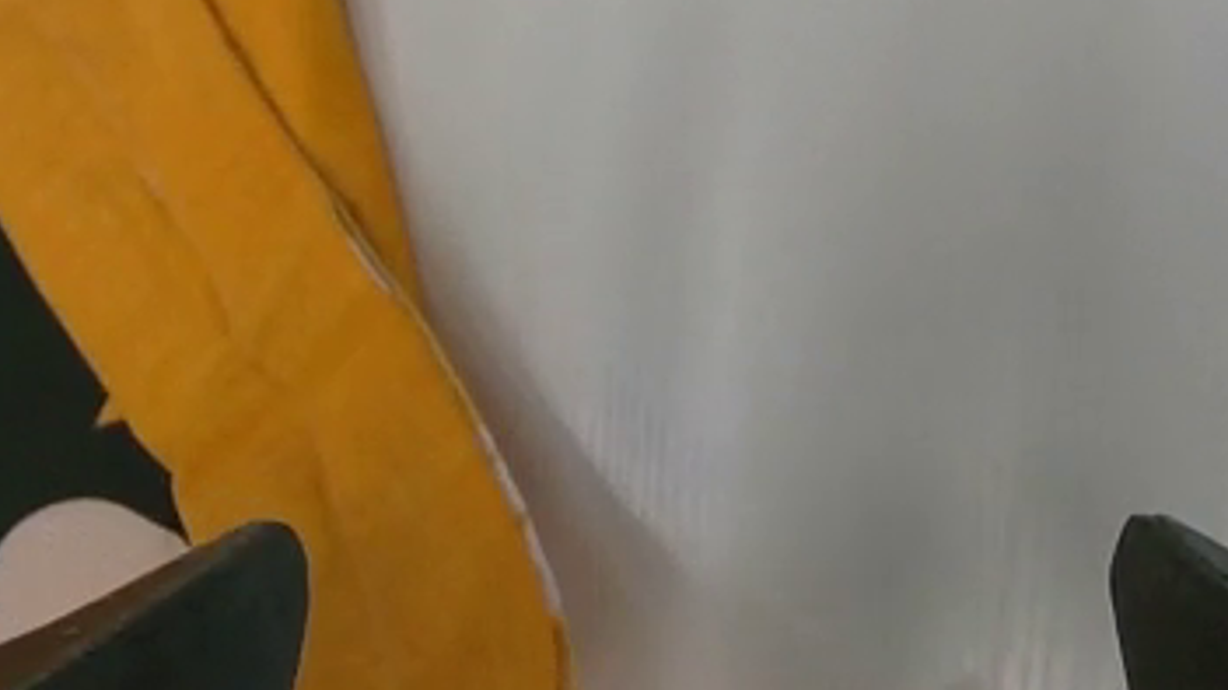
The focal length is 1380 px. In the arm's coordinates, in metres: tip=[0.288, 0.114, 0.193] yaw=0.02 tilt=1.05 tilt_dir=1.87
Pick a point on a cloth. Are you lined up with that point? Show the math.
Cloth: at (43, 299)
Where the gripper would land if it went straight down: (1044, 522)
Error right in the image ≈ -0.323 m
Error up in the image ≈ 0.067 m
Image right, in the arm's axes = (cos(yaw), sin(yaw)) = (cos(0.02), sin(0.02)) = (1.000, 0.020)
Image up, in the arm's axes = (-sin(yaw), cos(yaw)) = (-0.020, 1.000)
Move = error right × image right + error up × image up = -0.323 × (1.000, 0.020) + 0.067 × (-0.020, 1.000) = (-0.324, 0.061) m
New position = tip + move = (0.288, 0.114) + (-0.324, 0.061) = (-0.036, 0.175) m
Distance to move = √((-0.324)² + 0.061²) = 0.330 m
Lined up (within 0.02 m)? 0.330 ≥ 0.02, so no
